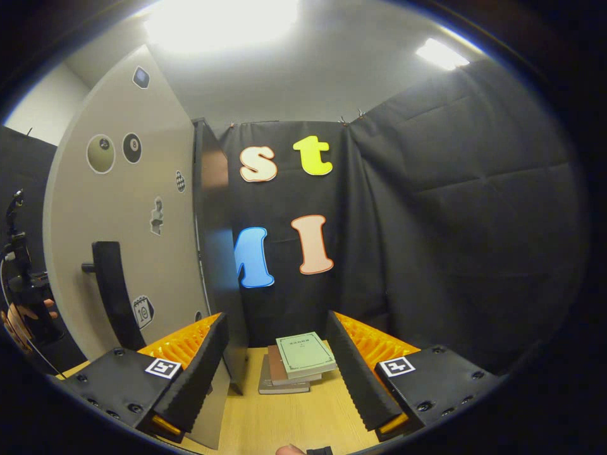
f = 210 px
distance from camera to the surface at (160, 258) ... 0.225 meters
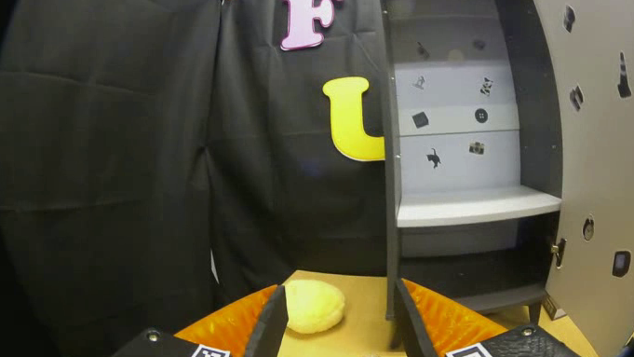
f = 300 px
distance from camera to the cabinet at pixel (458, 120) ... 0.738 meters
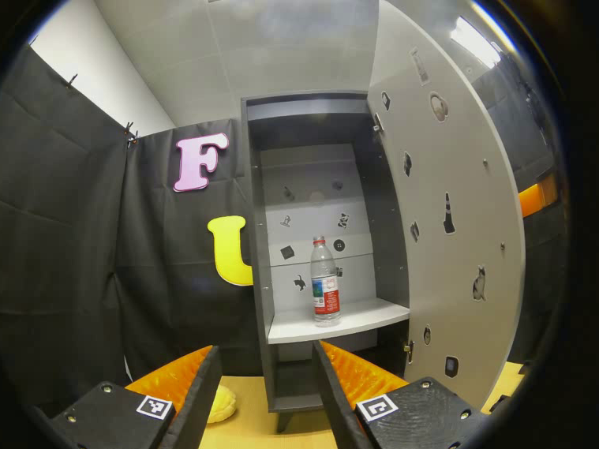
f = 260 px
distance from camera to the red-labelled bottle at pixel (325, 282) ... 0.589 meters
